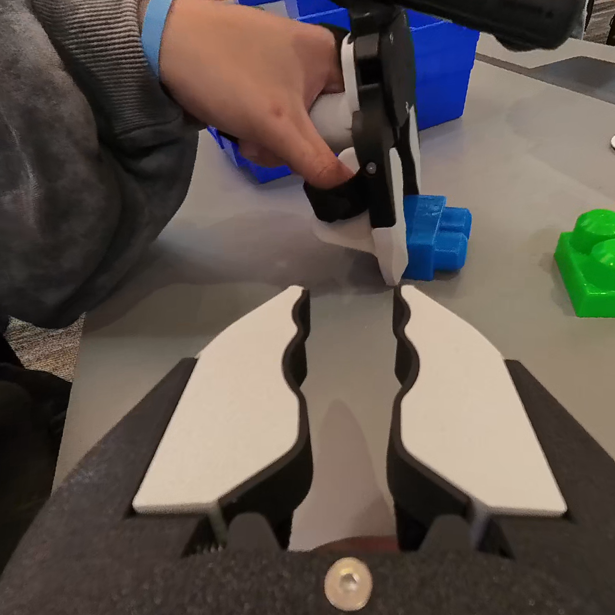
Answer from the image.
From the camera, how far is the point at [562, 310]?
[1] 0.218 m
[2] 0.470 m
1
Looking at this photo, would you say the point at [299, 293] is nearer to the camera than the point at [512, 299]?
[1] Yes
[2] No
1
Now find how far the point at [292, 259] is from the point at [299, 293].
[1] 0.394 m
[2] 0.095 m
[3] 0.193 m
3
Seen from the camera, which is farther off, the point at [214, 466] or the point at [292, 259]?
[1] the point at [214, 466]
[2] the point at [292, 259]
2
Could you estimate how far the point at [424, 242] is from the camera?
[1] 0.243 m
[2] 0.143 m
1
